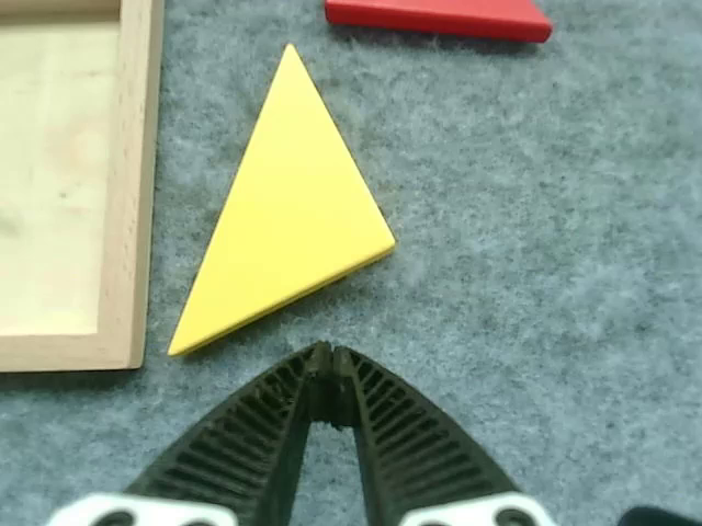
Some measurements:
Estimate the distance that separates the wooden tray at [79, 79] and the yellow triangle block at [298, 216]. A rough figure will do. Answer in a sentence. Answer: Taking depth into account, the wooden tray at [79, 79] and the yellow triangle block at [298, 216] are 84 mm apart.
